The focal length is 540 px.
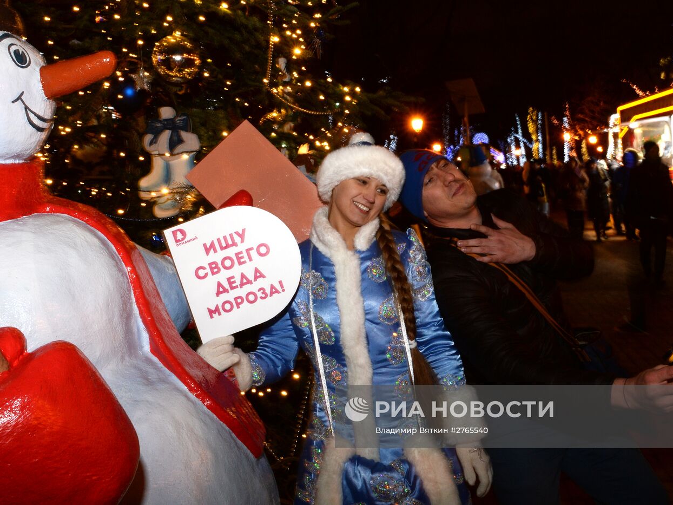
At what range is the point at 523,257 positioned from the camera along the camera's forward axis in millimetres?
2282

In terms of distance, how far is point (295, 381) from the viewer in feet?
11.0

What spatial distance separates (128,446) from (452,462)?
1.41m

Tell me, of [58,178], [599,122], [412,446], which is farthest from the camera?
[599,122]

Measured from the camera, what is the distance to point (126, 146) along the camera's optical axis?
308cm

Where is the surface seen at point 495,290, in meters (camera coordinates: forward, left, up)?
(2.22, -0.66, -0.16)

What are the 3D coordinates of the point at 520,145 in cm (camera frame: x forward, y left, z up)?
(4508, -1541, 892)

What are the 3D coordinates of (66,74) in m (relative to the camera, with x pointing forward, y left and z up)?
(1.29, 0.65, 0.43)

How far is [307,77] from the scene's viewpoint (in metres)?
3.77

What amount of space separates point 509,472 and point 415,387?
52cm

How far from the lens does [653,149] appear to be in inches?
298

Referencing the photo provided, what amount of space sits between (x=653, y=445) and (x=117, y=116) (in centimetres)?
421

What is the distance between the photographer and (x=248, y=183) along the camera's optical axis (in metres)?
2.26

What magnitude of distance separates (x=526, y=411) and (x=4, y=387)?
6.22 ft

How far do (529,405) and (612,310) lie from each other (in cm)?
534

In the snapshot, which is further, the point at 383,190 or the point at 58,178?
the point at 58,178

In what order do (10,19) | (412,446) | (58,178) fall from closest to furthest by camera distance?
(10,19), (412,446), (58,178)

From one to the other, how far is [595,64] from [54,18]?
89.6ft

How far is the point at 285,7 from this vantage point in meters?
3.21

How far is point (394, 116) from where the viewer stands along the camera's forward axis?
1629cm

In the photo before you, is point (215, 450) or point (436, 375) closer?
point (215, 450)

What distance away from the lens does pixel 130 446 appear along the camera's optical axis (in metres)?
1.01

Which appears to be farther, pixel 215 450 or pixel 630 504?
pixel 630 504
